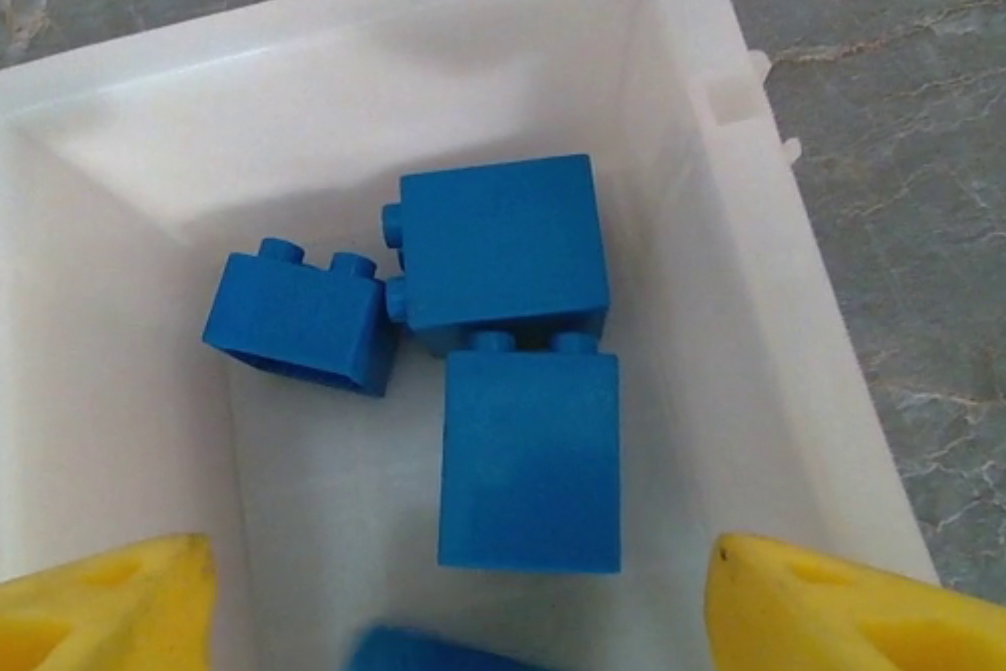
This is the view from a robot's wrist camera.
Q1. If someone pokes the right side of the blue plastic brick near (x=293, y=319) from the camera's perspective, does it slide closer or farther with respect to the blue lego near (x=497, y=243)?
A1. farther

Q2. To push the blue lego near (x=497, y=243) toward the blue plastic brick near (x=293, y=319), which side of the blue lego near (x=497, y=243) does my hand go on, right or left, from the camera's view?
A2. right

